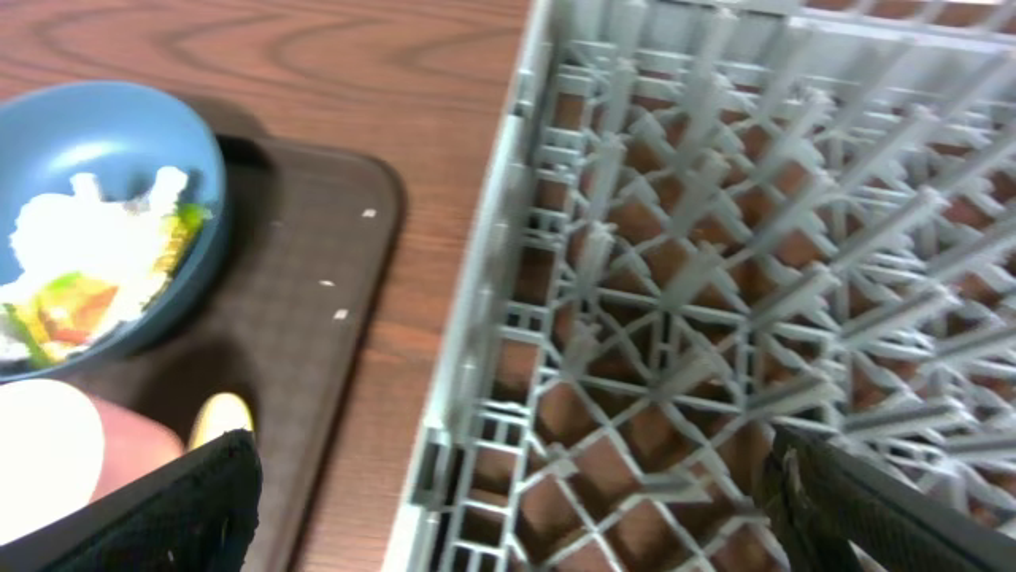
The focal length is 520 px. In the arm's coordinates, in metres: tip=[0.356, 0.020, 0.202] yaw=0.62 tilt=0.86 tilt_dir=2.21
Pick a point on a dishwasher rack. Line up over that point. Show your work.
Dishwasher rack: at (738, 269)
Spot straight below the gripper: (511, 503)
Gap right in the picture ≈ 0.146 m
Gap up in the picture ≈ 0.140 m
Picture right, in the arm's axes = (cos(yaw), sin(yaw)) = (cos(0.62), sin(0.62)) = (0.814, 0.581)
Picture up, in the arm's axes = (-sin(yaw), cos(yaw)) = (-0.581, 0.814)
Move = gap right * picture right + gap up * picture up = 0.146 * (0.814, 0.581) + 0.140 * (-0.581, 0.814) = (0.038, 0.199) m
Target = tip + move = (0.356, 0.020) + (0.038, 0.199) = (0.394, 0.219) m
Distance to move = sqrt(0.038^2 + 0.199^2) = 0.203 m
Lined up before moving (within 0.02 m)? 0.203 >= 0.02, so no
